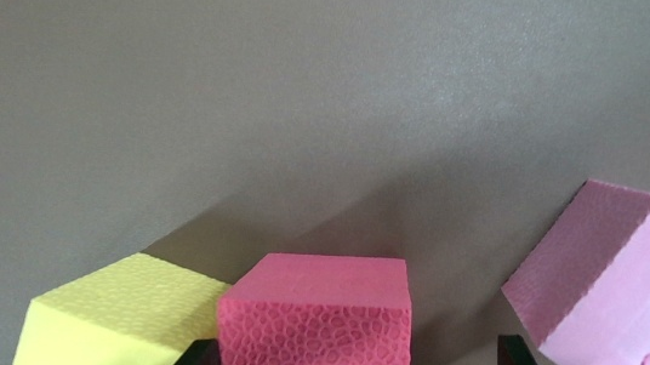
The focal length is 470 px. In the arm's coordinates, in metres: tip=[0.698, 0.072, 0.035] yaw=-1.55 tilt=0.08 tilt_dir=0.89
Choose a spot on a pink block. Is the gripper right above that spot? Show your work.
Pink block: pixel (313, 326)
Going straight down, the gripper lands at: (360, 344)
Error right in the picture ≈ -0.011 m
Error up in the picture ≈ 0.016 m
Picture right, in the arm's axes = (cos(yaw), sin(yaw)) = (cos(-1.55), sin(-1.55)) = (0.021, -1.000)
Picture up, in the arm's axes = (-sin(yaw), cos(yaw)) = (1.000, 0.021)
Move = error right × picture right + error up × picture up = -0.011 × (0.021, -1.000) + 0.016 × (1.000, 0.021) = (0.016, 0.011) m
Target = tip + move = (0.698, 0.072) + (0.016, 0.011) = (0.714, 0.083) m
Length of the move = √(0.016² + 0.011²) = 0.019 m
Lined up (within 0.02 m)? 0.019 < 0.02, so yes
